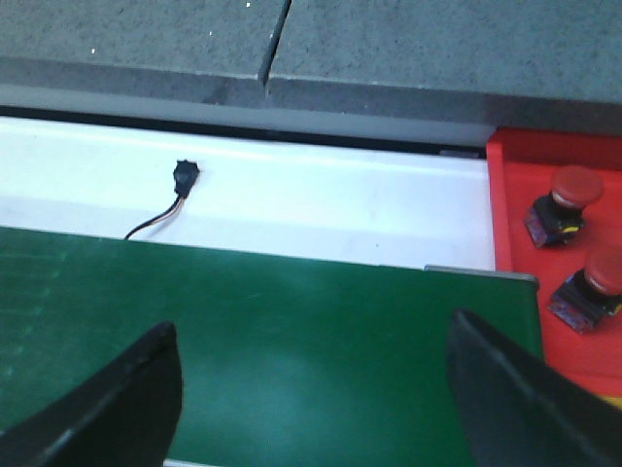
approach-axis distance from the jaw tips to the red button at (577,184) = 0.266 m
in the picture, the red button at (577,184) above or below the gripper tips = Above
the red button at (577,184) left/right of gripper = Right
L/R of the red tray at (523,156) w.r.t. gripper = Right
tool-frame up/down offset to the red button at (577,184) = Down: 0.033 m
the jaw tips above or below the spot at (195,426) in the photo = Above
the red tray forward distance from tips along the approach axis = 0.371 m
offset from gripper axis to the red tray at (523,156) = Right: 0.206 m; down: 0.035 m
